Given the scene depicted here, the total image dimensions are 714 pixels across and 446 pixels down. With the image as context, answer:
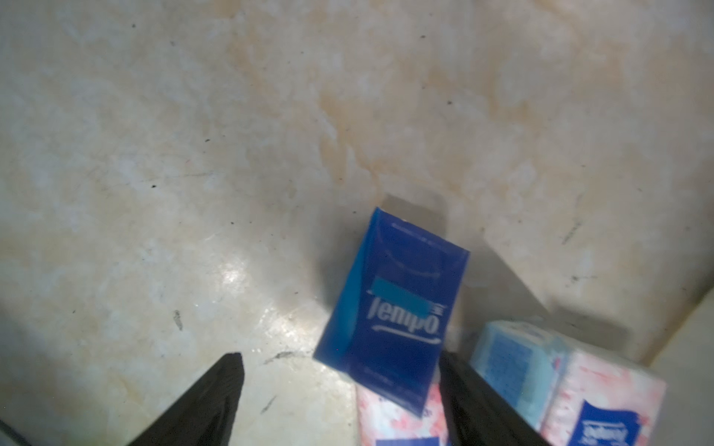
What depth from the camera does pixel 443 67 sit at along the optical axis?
145mm

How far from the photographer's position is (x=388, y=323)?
0.11 m

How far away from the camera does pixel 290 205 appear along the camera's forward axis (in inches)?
5.80

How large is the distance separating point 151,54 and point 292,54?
7.9 centimetres

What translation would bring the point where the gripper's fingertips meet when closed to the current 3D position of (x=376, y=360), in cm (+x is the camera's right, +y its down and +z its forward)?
(1.3, 0.5, 1.3)

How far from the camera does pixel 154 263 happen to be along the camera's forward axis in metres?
0.15

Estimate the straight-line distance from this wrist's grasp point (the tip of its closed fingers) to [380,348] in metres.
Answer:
0.02

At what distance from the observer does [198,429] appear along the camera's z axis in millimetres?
68

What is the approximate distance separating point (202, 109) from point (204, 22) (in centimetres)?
4.5

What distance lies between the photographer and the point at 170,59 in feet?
0.46

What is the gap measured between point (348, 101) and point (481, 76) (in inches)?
3.11

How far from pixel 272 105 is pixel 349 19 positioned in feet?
0.21

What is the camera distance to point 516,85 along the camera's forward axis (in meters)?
0.15

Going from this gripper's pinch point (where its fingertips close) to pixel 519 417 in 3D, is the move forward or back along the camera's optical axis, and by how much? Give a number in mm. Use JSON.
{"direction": "back", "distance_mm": 31}

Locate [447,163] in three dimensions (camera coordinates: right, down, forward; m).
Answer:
(0.060, -0.034, 0.148)

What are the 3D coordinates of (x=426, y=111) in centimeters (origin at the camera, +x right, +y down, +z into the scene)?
(4.7, -6.2, 14.6)

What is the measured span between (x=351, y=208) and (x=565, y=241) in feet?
0.43

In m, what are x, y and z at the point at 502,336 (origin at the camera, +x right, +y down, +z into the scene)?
(0.075, 0.051, 0.120)

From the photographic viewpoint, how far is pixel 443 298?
0.12 metres

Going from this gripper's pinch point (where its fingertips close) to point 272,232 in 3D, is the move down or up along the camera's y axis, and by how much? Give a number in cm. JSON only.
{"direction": "up", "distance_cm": 4.6}

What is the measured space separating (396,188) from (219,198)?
4.10 inches

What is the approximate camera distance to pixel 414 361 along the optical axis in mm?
110
